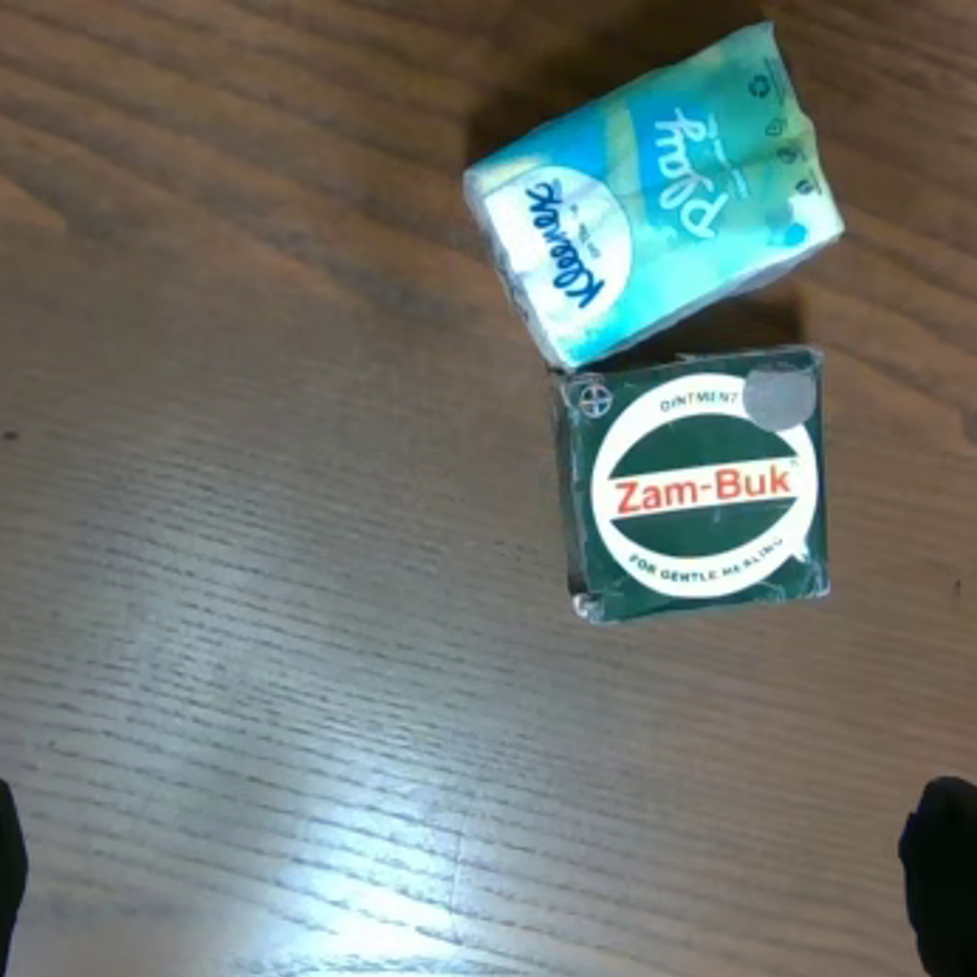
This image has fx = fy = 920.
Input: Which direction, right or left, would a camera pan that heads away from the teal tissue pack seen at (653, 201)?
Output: left
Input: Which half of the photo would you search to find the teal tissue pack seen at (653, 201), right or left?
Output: right
